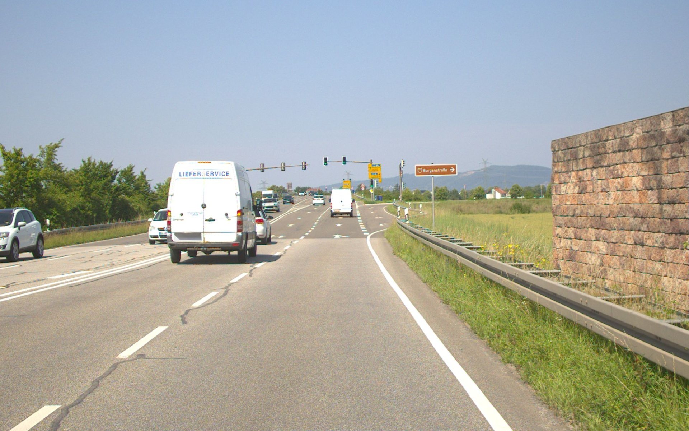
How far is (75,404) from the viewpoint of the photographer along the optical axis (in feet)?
31.3

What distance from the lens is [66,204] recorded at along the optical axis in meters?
73.0

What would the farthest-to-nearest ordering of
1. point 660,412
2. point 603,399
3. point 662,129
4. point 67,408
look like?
point 662,129 → point 67,408 → point 603,399 → point 660,412

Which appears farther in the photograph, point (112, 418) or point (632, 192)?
point (632, 192)

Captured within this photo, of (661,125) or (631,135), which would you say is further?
(631,135)

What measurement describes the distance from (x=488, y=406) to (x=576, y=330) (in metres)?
2.40

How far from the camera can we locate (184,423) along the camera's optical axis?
8.63 metres

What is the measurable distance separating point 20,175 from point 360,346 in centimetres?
6044

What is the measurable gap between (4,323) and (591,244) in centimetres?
771

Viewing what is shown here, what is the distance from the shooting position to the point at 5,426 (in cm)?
849

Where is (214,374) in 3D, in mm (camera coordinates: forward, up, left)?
(11019, -1455, 1143)

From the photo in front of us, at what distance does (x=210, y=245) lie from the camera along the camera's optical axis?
99.7 ft

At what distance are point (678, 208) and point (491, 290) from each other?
4.84 metres

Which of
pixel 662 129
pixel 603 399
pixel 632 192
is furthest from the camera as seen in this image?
pixel 632 192

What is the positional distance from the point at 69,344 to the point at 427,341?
12.9ft

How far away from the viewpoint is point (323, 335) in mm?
14314

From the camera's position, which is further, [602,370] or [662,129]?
[662,129]

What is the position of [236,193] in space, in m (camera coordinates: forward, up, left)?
(30.46, 0.44, 2.62)

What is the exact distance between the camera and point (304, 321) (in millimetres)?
15833

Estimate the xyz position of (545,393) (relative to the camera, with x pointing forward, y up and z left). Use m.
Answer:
(9.54, -1.41, -1.58)

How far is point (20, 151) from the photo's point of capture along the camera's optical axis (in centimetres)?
7184

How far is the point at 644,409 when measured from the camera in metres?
7.82

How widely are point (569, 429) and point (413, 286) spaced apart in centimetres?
1421
